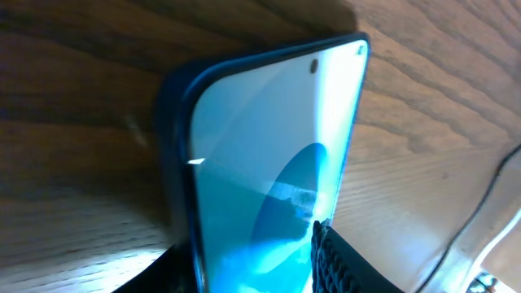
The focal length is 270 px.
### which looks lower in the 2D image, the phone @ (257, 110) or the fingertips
the fingertips

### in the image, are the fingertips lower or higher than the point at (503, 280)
higher

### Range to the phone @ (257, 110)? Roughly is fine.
71 mm

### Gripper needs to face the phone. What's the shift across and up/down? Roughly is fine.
left: 0 mm and up: 50 mm

